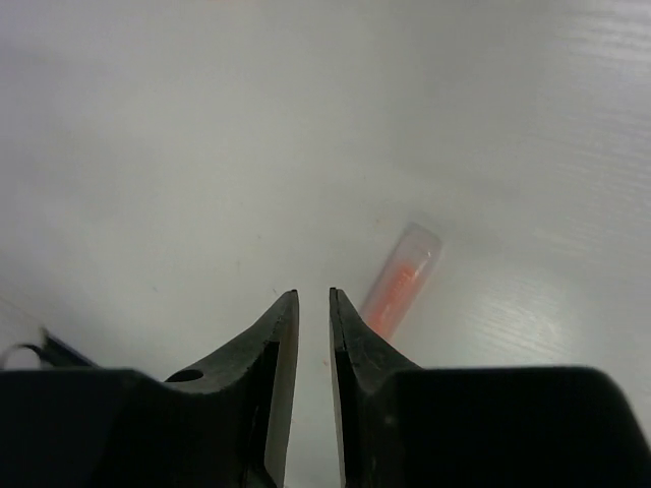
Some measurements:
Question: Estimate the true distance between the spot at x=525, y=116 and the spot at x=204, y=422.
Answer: 21 cm

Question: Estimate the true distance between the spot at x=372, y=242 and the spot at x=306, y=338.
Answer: 10 cm

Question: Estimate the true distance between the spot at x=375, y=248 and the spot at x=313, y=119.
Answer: 9 cm

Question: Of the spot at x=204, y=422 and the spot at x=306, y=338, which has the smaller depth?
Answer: The spot at x=204, y=422

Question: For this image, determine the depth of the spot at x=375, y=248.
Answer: 26 cm

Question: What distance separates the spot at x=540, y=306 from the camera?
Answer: 22 cm

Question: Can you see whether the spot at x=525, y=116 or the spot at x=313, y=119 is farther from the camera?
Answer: The spot at x=313, y=119

